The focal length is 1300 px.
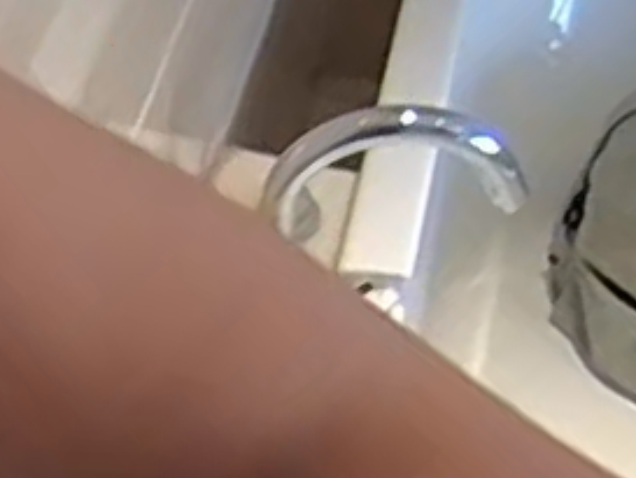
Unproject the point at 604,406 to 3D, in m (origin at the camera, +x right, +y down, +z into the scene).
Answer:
(0.339, 0.201, 1.595)

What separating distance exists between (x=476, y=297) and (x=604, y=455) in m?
0.241

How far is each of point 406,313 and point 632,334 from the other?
0.451m

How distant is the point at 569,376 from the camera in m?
1.608

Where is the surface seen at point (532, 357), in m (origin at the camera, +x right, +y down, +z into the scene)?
(0.254, 0.143, 1.593)

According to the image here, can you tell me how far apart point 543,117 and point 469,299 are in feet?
0.809

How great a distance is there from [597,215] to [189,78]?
602 mm

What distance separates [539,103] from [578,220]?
0.167 metres

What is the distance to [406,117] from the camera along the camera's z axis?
102.4 centimetres

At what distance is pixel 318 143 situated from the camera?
1069 millimetres

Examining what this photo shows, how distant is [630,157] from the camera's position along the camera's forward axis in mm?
1490

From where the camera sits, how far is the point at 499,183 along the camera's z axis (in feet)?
3.528

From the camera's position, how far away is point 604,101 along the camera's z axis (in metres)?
1.607

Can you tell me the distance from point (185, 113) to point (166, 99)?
3.0 cm

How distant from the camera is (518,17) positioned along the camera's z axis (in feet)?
5.229

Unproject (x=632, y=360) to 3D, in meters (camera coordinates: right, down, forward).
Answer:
(0.362, 0.141, 1.557)

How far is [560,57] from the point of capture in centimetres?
160.7

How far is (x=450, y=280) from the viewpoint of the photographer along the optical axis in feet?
5.425
